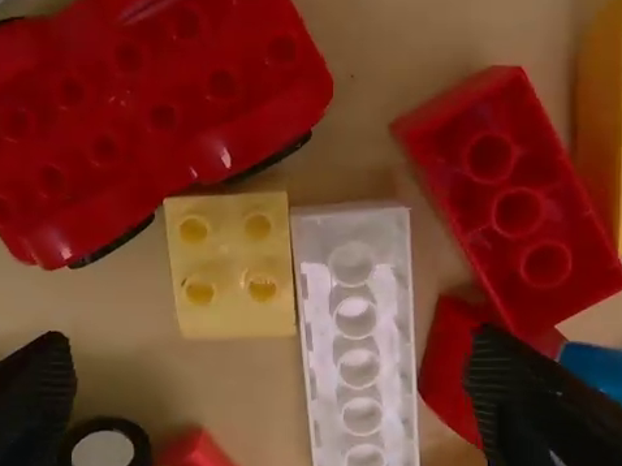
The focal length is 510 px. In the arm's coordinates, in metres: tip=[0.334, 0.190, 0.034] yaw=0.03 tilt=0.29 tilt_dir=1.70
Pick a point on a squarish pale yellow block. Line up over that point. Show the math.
Squarish pale yellow block: pixel (232, 266)
Where the gripper would land: (276, 280)
Offset right in the picture ≈ -0.012 m
Offset up in the picture ≈ 0.004 m
Picture right, in the arm's axes = (cos(yaw), sin(yaw)) = (cos(0.03), sin(0.03)) = (1.000, 0.030)
Picture up, in the arm's axes = (-sin(yaw), cos(yaw)) = (-0.030, 1.000)
Move = offset right × picture right + offset up × picture up = -0.012 × (1.000, 0.030) + 0.004 × (-0.030, 1.000) = (-0.012, 0.004) m
New position = tip + move = (0.334, 0.190) + (-0.012, 0.004) = (0.322, 0.194) m
Length of the move = √((-0.012)² + 0.004²) = 0.013 m
Lined up before moving (within 0.02 m)? 0.013 < 0.02, so yes
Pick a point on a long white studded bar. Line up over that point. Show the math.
Long white studded bar: pixel (357, 337)
Where the gripper would land: (276, 280)
Offset right in the picture ≈ 0.021 m
Offset up in the picture ≈ -0.019 m
Picture right, in the arm's axes = (cos(yaw), sin(yaw)) = (cos(0.03), sin(0.03)) = (1.000, 0.030)
Picture up, in the arm's axes = (-sin(yaw), cos(yaw)) = (-0.030, 1.000)
Move = offset right × picture right + offset up × picture up = 0.021 × (1.000, 0.030) + (-0.019) × (-0.030, 1.000) = (0.022, -0.018) m
New position = tip + move = (0.334, 0.190) + (0.022, -0.018) = (0.356, 0.172) m
Length of the move = √(0.022² + (-0.018)²) = 0.028 m
Lined up before moving (within 0.02 m)? 0.028 ≥ 0.02, so no
